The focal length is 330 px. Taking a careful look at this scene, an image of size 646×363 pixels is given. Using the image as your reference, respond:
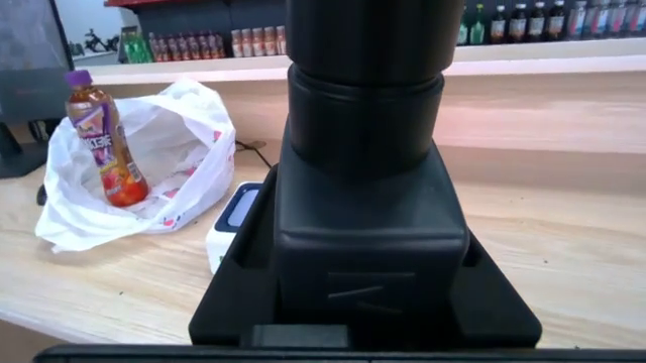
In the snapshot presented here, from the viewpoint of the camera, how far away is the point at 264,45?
2.08 metres

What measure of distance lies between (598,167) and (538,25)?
4.854 feet

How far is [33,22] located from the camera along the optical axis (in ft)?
2.35

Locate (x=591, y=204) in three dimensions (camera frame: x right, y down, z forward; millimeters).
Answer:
(374, 30, 462)

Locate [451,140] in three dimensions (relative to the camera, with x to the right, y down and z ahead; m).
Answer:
(0.250, -0.080, 0.644)

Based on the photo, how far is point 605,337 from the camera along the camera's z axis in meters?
0.31

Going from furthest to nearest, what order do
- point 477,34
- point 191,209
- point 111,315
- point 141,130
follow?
1. point 477,34
2. point 141,130
3. point 191,209
4. point 111,315

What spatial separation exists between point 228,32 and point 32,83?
1684mm

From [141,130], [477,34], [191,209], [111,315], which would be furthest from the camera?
[477,34]

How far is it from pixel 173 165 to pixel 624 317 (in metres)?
0.73

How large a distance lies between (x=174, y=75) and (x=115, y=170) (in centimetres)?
22.2

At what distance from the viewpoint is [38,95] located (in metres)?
0.76

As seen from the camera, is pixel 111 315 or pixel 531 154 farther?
pixel 531 154

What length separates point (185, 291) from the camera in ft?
1.35

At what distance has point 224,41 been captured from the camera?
7.249ft

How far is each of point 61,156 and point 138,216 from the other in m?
0.17

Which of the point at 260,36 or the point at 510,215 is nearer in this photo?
the point at 510,215

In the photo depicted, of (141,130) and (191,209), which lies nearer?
(191,209)

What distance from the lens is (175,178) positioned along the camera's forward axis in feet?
2.14

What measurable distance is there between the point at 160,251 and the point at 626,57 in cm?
67.0

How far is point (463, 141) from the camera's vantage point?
63.7cm

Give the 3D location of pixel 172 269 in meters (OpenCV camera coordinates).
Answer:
(-0.199, 0.116, 0.446)

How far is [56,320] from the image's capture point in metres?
0.39
